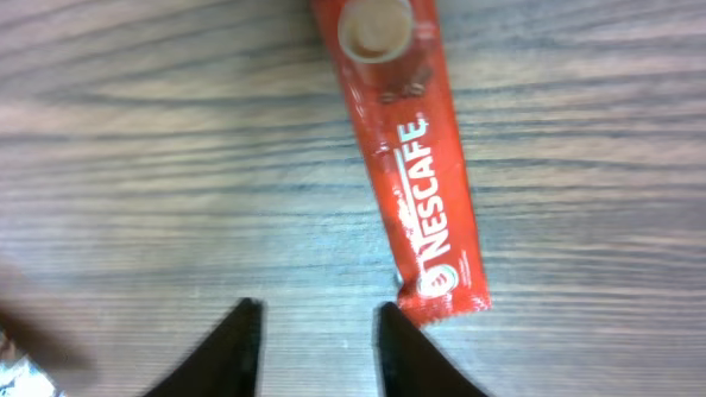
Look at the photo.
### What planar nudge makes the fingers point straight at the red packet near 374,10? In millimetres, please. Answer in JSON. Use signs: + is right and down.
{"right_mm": 13, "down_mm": -70}

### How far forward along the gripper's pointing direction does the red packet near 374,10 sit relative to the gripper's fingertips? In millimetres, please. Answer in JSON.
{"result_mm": 35}

